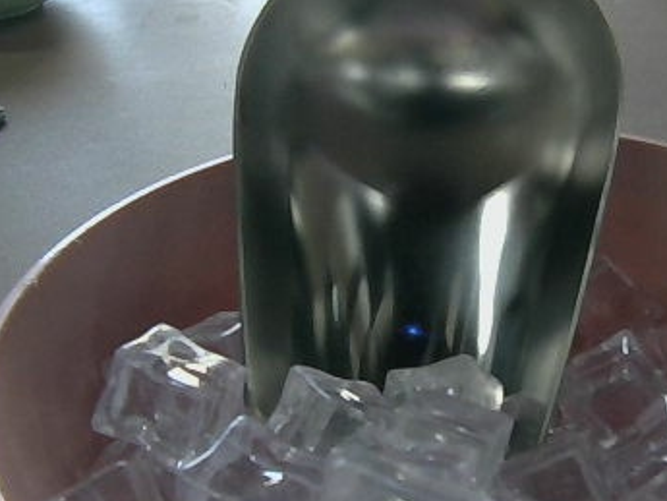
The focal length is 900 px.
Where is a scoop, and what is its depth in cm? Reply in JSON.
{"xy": [426, 101], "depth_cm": 21.4}
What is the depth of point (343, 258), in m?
0.222
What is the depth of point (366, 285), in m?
0.222
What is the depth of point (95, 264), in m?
0.228
